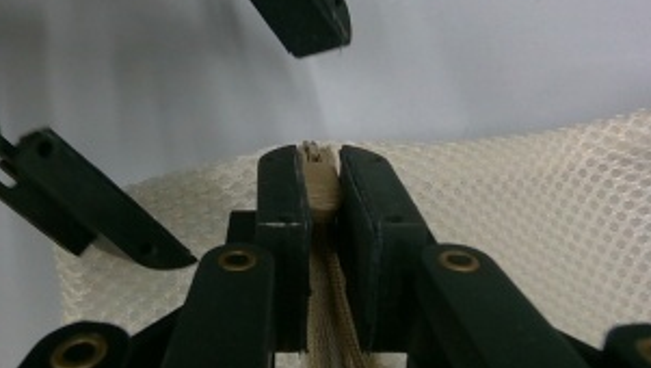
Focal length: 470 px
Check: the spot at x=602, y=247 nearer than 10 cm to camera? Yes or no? no
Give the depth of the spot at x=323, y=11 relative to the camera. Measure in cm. 13.2 cm
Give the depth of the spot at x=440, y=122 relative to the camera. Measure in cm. 16.1 cm
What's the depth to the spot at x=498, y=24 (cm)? 17.4 cm
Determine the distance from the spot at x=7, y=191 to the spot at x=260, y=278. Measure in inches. 3.2 in
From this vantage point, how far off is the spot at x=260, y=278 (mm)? 64 mm
